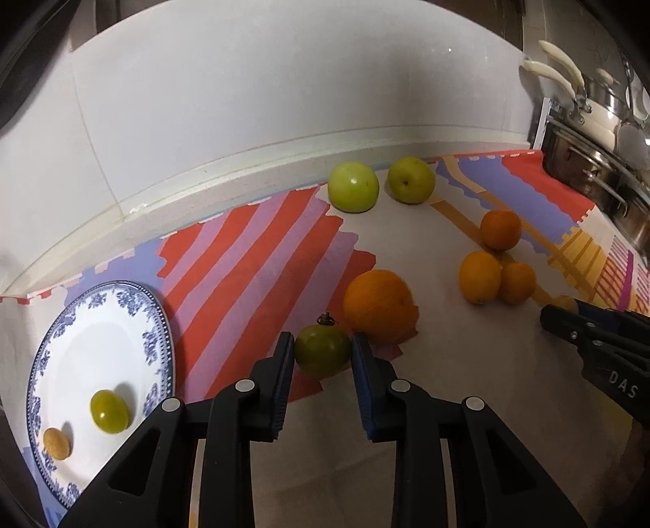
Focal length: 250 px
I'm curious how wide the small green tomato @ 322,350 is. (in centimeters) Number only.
2.8

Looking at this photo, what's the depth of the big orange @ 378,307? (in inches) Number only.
4.7

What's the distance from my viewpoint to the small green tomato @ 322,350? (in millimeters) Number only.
109

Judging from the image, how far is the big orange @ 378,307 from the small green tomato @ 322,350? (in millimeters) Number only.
34

